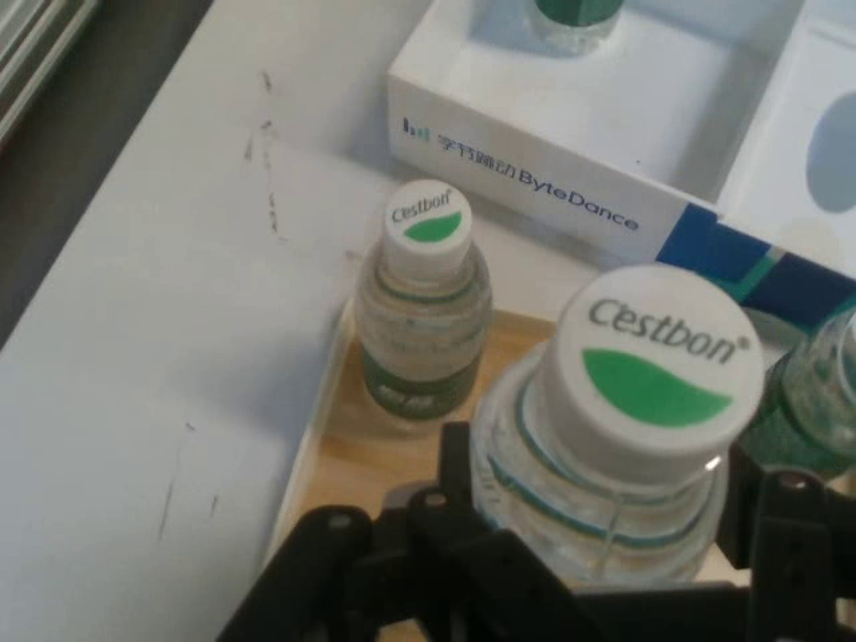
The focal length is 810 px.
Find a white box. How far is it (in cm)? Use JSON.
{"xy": [661, 143], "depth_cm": 52.8}
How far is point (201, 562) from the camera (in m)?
0.416
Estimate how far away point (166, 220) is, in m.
0.497
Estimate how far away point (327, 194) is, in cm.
50.8
